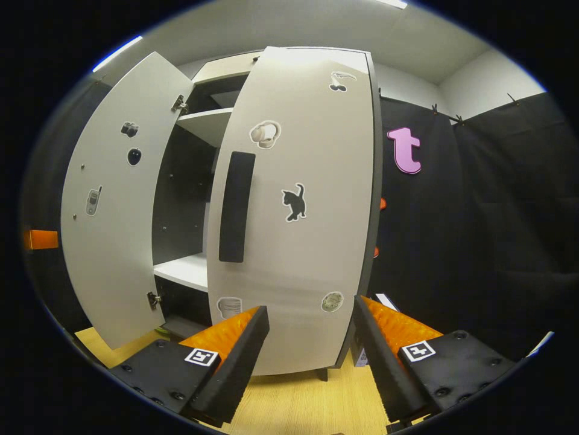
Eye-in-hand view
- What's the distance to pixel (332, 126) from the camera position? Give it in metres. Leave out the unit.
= 0.333
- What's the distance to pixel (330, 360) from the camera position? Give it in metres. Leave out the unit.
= 0.334
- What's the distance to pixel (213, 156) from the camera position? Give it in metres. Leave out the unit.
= 0.688
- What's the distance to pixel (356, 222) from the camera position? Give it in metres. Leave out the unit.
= 0.331
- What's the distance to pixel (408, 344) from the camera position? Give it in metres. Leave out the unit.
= 0.062
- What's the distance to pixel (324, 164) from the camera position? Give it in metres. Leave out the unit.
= 0.334
